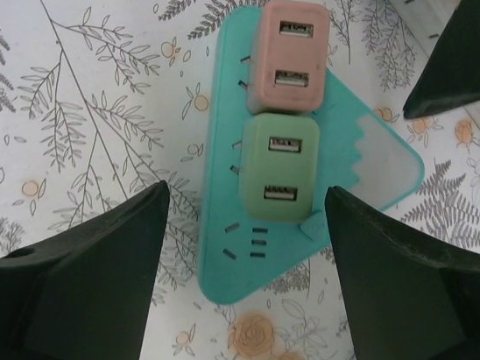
Of the teal power strip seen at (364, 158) and the green plug seen at (280, 143), the object with the smaller distance to the gripper's fingertips is the green plug.
Relative to the pink plug seen at (290, 42), the teal power strip is on the right in the image.
the on-screen vertical direction for getting the pink plug seen at (290, 42) to the green plug seen at (280, 143) is down
